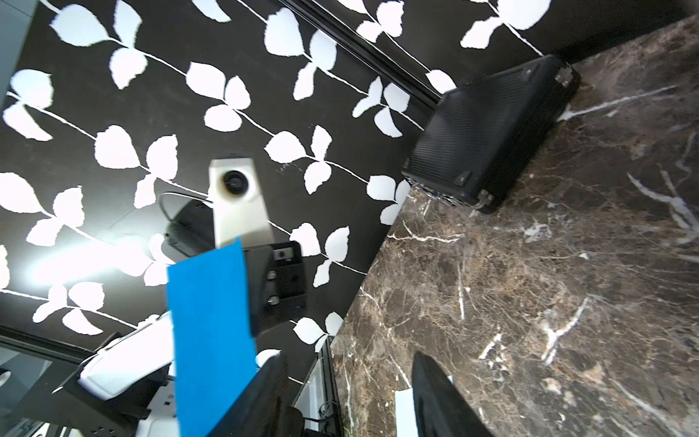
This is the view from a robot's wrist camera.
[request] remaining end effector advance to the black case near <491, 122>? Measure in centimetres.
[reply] The approach-axis offset between the TCP and the black case near <491, 122> is 33.8 cm.
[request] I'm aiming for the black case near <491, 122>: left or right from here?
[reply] The black case near <491, 122> is positioned to the gripper's right.
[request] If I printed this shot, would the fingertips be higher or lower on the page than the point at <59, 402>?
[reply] The fingertips are higher in the shot.
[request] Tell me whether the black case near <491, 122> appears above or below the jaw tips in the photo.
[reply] In the photo, the black case near <491, 122> is above the jaw tips.
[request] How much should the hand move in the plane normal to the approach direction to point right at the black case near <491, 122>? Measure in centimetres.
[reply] The alignment correction needed for the black case near <491, 122> in the tool frame is 21.8 cm to the right and 5.2 cm up.
